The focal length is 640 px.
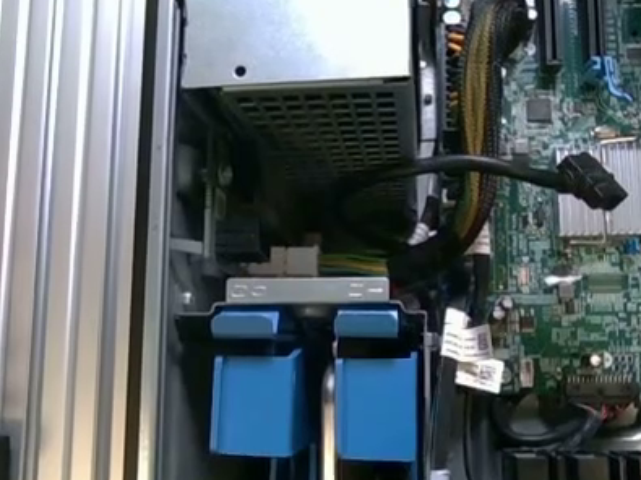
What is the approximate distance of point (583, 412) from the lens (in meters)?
0.275

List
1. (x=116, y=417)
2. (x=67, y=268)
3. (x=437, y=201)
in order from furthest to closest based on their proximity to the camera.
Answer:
(x=67, y=268) > (x=116, y=417) > (x=437, y=201)

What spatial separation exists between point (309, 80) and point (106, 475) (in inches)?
10.04

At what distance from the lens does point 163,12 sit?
0.183 metres

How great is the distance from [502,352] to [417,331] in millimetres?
143

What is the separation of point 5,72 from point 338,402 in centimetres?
33.3

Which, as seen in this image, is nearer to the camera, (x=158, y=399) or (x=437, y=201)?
(x=158, y=399)

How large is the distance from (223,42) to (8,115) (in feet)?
0.859

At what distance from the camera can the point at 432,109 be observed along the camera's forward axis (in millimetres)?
322

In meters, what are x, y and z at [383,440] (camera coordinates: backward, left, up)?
(-0.161, -0.016, -0.052)

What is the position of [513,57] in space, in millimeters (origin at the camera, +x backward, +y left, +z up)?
(-322, -96, 90)

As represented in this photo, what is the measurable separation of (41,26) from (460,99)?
28.1 cm

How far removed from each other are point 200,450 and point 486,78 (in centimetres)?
16.3

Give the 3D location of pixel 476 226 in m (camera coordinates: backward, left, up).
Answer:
(-0.236, -0.058, 0.005)

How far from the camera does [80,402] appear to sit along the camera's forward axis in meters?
0.344

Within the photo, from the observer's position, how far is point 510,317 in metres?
0.296

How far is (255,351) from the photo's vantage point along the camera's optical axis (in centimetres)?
17.1

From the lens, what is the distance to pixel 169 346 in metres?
0.167

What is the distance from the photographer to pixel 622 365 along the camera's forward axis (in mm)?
283

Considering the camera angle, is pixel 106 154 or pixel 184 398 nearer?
pixel 184 398

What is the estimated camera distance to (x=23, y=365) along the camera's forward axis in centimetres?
35.4

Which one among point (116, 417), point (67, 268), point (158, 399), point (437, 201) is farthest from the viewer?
point (67, 268)

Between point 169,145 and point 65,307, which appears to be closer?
point 169,145
